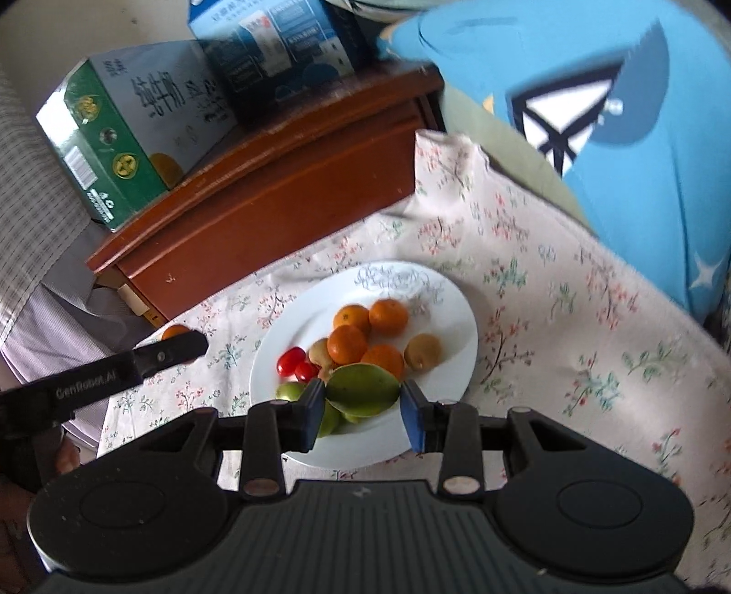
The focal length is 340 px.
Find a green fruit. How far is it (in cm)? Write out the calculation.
Location: (359, 388)
Endpoints: (362, 363), (362, 416)
Apparent span = 416 - 363 = 53 px
Actual span: about 2.3 cm
Depth = focal length * actual span / apparent span = 340 * 2.3 / 53 = 14.8 cm
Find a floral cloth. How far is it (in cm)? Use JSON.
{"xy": [580, 341], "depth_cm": 20.2}
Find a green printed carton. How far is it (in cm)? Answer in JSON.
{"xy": [130, 120], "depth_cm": 26.4}
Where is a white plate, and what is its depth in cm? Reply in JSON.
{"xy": [440, 310], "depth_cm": 28.2}
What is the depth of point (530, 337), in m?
0.240
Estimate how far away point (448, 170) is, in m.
0.316
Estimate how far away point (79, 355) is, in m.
0.503
